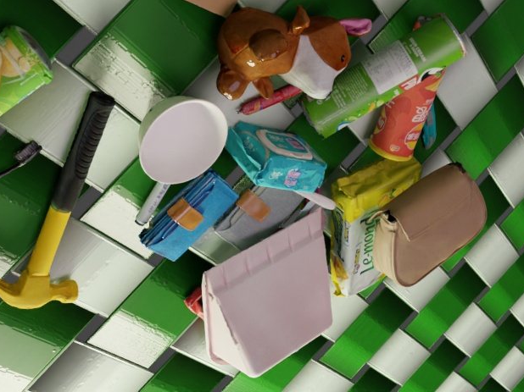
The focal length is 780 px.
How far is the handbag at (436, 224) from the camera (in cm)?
122.3
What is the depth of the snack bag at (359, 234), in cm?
127.8
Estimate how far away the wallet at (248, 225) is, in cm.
114.3
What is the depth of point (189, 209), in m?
1.04
